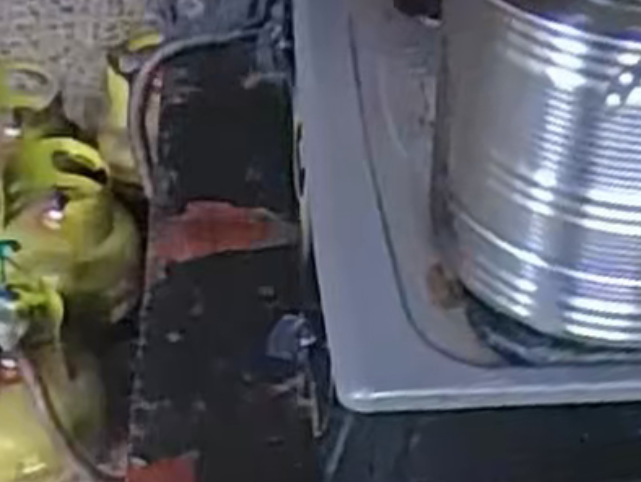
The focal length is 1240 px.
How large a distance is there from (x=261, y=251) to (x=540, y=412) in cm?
37.1

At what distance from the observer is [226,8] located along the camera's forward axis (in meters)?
1.456

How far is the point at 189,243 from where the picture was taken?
4.039 feet

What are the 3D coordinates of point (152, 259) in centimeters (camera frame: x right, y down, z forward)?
(-16.9, 1.9, 123.3)

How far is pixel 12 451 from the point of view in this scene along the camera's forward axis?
1648 mm

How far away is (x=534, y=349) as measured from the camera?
2.901ft

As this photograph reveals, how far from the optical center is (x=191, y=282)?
1182 mm

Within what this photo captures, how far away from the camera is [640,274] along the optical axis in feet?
2.712

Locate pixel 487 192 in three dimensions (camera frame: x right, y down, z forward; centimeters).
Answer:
(11.6, -3.4, 86.9)

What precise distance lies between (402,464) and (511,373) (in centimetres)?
12.8

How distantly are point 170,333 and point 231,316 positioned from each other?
2.32 inches

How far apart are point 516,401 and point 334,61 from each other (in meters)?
0.559

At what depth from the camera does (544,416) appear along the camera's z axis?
933mm

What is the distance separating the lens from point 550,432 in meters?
0.930

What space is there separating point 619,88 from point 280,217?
580 mm

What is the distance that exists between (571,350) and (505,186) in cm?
13.2

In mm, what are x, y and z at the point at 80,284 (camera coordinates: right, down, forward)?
(-361, 65, 1845)

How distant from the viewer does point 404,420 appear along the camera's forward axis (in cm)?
94.0
